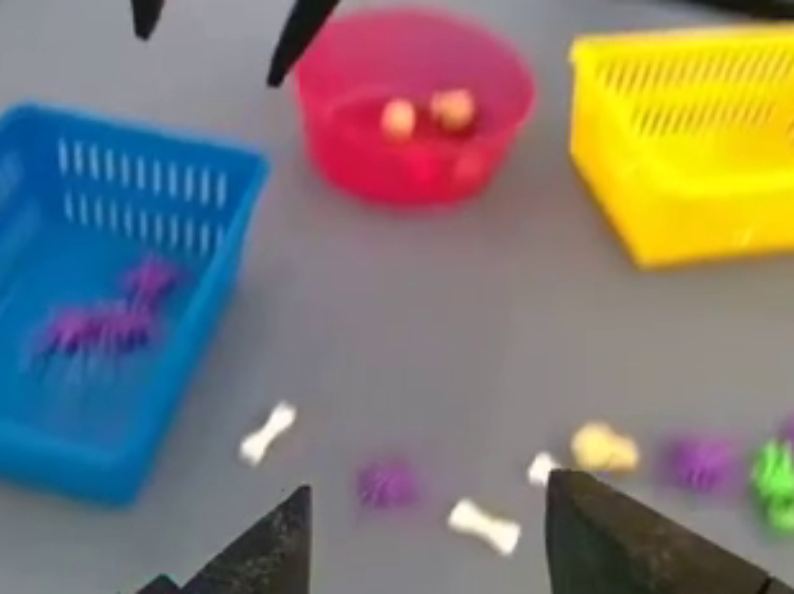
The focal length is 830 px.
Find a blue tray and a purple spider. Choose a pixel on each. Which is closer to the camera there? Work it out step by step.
Blue tray: pixel (78, 193), depth ~ 35.9 cm
Purple spider: pixel (703, 459), depth ~ 31.4 cm
Depths: 31.4 < 35.9
Closer: purple spider
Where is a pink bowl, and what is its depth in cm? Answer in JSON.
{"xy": [403, 52], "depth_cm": 44.3}
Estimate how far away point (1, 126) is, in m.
0.33
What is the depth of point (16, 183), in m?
0.34
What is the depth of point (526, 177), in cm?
42.1
